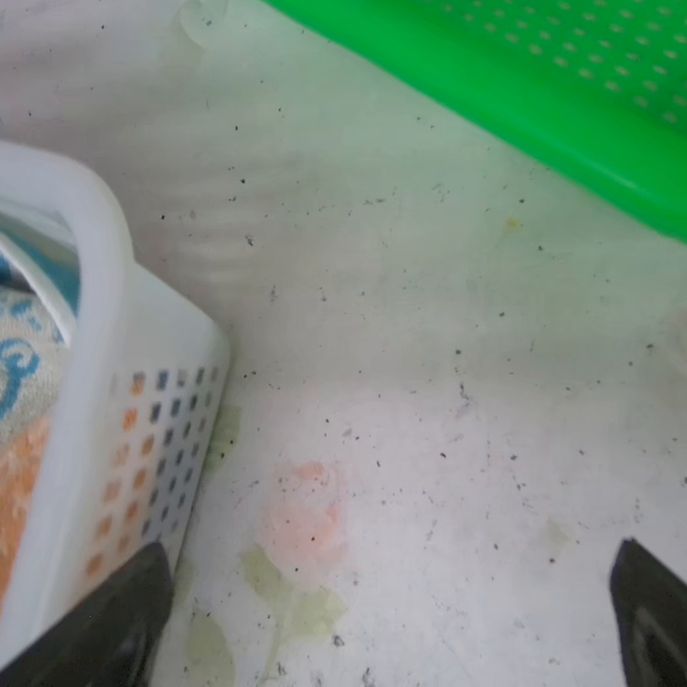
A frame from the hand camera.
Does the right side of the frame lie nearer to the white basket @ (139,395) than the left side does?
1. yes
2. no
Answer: 2
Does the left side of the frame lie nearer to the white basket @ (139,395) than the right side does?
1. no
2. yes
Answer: 2
